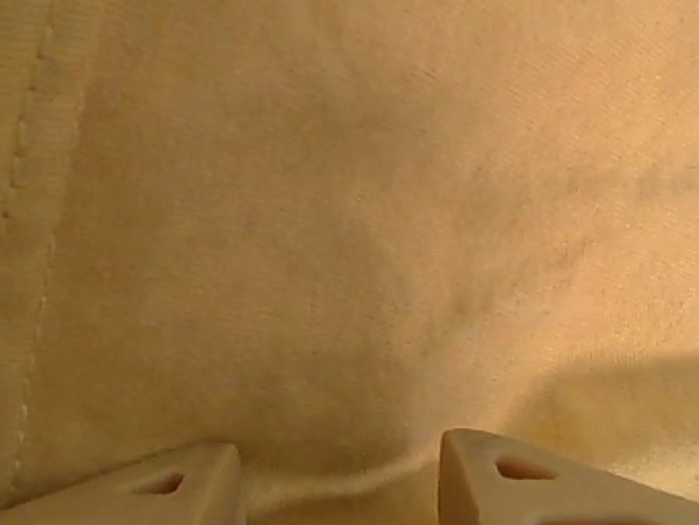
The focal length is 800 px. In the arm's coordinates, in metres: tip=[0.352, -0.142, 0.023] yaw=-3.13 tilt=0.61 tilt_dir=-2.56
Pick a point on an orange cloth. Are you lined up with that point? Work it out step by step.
Orange cloth: pixel (344, 120)
Spot straight below the gripper: (310, 450)
Offset right in the image ≈ 0.003 m
Offset up in the image ≈ 0.040 m
Image right, in the arm's axes = (cos(yaw), sin(yaw)) = (cos(-3.13), sin(-3.13)) = (-1.000, -0.012)
Image up, in the arm's axes = (-sin(yaw), cos(yaw)) = (0.012, -1.000)
Move = offset right · image right + offset up · image up = 0.003 · (-1.000, -0.012) + 0.040 · (0.012, -1.000) = (-0.003, -0.040) m
Target = tip + move = (0.352, -0.142) + (-0.003, -0.040) = (0.349, -0.182) m
Distance to move = √((-0.003)² + (-0.040)²) = 0.040 m
Lined up (within 0.02 m)? 0.040 ≥ 0.02, so no
